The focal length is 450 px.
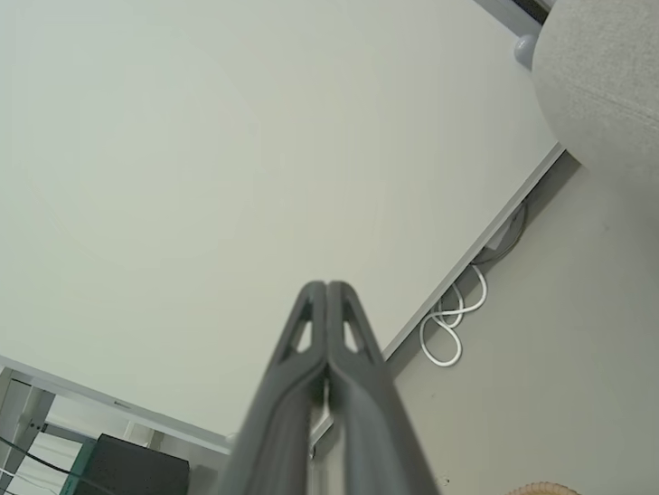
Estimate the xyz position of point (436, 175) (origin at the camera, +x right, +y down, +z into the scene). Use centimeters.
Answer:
(17.6, -11.8, 73.5)

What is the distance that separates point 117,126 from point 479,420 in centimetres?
72.6

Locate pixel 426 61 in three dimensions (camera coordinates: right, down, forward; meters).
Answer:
(0.141, -0.271, 0.656)

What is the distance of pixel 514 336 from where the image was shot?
2.357 ft

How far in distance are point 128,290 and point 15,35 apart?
0.42 meters

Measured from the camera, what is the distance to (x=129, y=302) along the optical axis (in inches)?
31.80

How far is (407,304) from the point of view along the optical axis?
85.1 cm

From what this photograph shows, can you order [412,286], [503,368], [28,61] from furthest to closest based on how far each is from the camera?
[412,286], [503,368], [28,61]

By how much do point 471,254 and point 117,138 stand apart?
62.2 centimetres

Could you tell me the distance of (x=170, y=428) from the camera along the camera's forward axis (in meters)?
0.96

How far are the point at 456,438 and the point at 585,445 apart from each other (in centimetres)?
23.0

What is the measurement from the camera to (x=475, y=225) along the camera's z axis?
78.3 cm

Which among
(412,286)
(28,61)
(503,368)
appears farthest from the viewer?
(412,286)

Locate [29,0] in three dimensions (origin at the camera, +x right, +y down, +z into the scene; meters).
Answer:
(-0.395, -0.325, 0.585)

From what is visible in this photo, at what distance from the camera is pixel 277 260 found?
0.79m

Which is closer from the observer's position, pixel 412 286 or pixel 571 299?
pixel 571 299

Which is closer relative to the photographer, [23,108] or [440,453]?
[23,108]

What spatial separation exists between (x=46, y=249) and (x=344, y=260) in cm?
51.3

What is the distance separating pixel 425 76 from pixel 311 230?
300mm

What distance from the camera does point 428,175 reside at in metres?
0.73

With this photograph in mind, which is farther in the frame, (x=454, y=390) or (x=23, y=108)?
(x=454, y=390)

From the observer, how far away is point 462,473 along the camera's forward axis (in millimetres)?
675

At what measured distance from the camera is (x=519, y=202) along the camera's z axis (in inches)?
30.20
